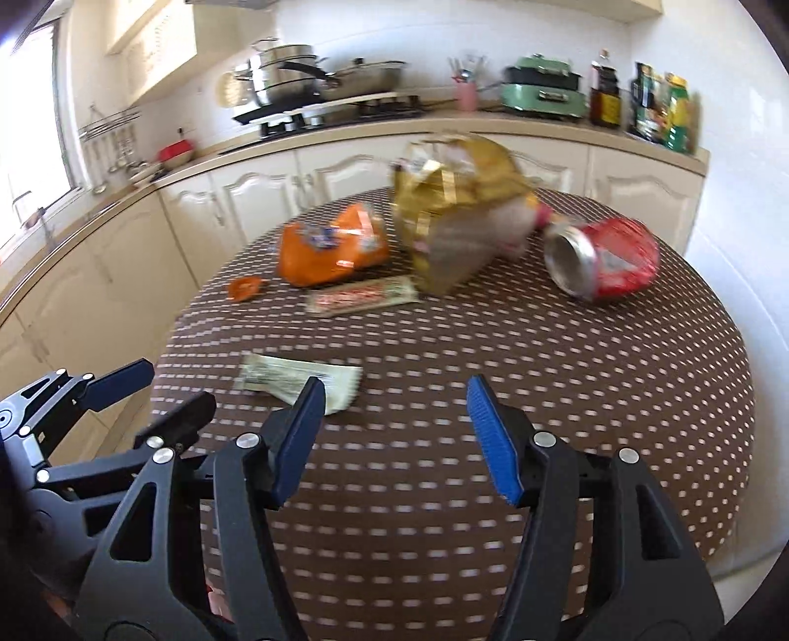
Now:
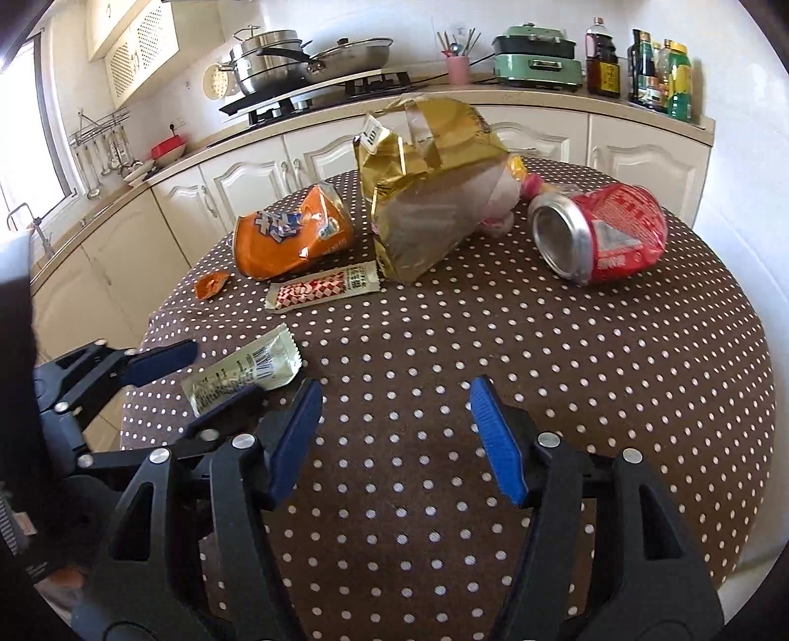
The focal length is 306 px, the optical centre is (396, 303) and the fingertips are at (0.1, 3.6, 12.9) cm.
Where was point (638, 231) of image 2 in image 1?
[634, 257]
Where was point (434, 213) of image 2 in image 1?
[467, 237]
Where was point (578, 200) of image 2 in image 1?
[586, 231]
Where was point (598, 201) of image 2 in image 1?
[602, 232]
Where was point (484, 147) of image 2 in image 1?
[513, 183]
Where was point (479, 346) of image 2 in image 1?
[503, 349]
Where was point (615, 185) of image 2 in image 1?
[615, 217]
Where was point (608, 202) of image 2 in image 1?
[610, 233]
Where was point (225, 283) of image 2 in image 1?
[260, 287]
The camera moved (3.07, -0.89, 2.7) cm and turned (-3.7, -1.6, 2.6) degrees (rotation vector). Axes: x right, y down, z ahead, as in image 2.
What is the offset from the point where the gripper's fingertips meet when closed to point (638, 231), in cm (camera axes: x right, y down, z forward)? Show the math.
Match in image 1: (634, 257)
Lens distortion: too large to triangulate
Estimated depth ≈ 14.6 cm
Right of the camera ≈ 15.6 cm
Down from the camera ≈ -4.6 cm
Offset = (right, down, depth) - fingertips = (15.6, -4.6, 14.6) - (0.1, 3.6, 12.9) = (15.5, -8.2, 1.7) cm
Between the fingers? no
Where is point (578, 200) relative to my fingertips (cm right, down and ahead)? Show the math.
Match in image 1: (586, 231)
Lens distortion: too large to triangulate
Estimated depth ≈ 18.6 cm
Right of the camera ≈ 13.4 cm
Down from the camera ≈ -7.5 cm
Offset = (right, down, depth) - fingertips = (13.4, -7.5, 18.6) - (0.1, 3.6, 12.9) = (13.3, -11.1, 5.7) cm
Between the fingers? no
